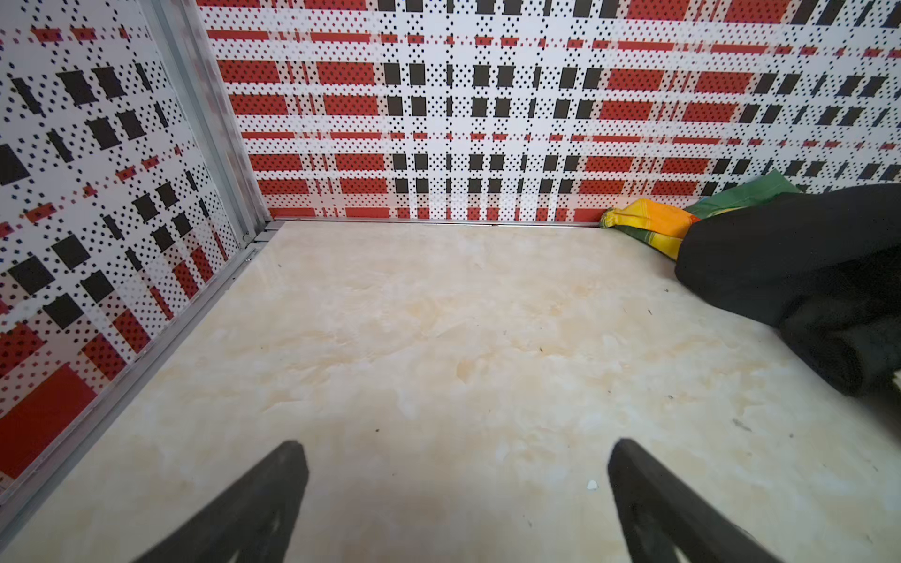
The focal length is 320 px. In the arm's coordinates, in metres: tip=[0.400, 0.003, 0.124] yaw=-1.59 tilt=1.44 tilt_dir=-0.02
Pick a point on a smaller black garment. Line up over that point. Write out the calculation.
Smaller black garment: pixel (796, 262)
Going straight down, the gripper lands: below the image
Gap right in the image ≈ 0.318 m
Gap up in the image ≈ 0.196 m
Image right, in the arm's axes = (cos(yaw), sin(yaw)) = (cos(-1.59), sin(-1.59)) = (-0.019, -1.000)
Image up, in the arm's axes = (-sin(yaw), cos(yaw)) = (1.000, -0.019)
Move = gap right × image right + gap up × image up = 0.318 × (-0.019, -1.000) + 0.196 × (1.000, -0.019) = (0.190, -0.322) m
Goal = tip + move = (0.400, 0.003) + (0.190, -0.322) = (0.590, -0.319) m
Length of the move = √(0.190² + (-0.322)²) = 0.374 m
Lined up to begin with (within 0.02 m)? 0.374 ≥ 0.02, so no
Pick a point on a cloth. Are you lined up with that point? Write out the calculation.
Cloth: pixel (664, 221)
Going straight down, the gripper lands: below the image
Gap right in the image ≈ 0.268 m
Gap up in the image ≈ 0.316 m
Image right, in the arm's axes = (cos(yaw), sin(yaw)) = (cos(-1.59), sin(-1.59)) = (-0.019, -1.000)
Image up, in the arm's axes = (-sin(yaw), cos(yaw)) = (1.000, -0.019)
Move = gap right × image right + gap up × image up = 0.268 × (-0.019, -1.000) + 0.316 × (1.000, -0.019) = (0.311, -0.274) m
Goal = tip + move = (0.400, 0.003) + (0.311, -0.274) = (0.711, -0.271) m
Length of the move = √(0.311² + (-0.274)²) = 0.414 m
Lined up (within 0.02 m)? 0.414 ≥ 0.02, so no
